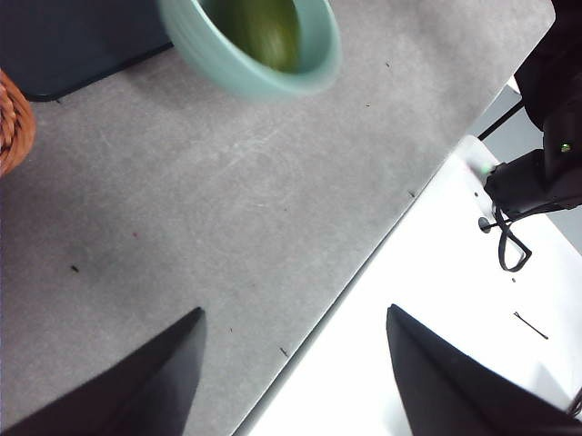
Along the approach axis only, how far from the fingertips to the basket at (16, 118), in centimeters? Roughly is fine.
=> About 12 centimeters.
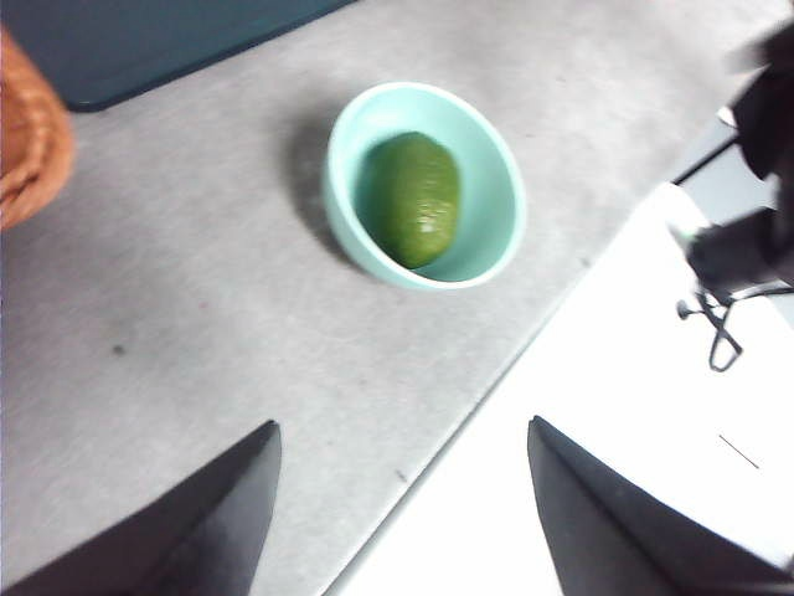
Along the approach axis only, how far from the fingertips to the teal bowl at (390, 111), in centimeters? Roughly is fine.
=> About 25 centimeters.
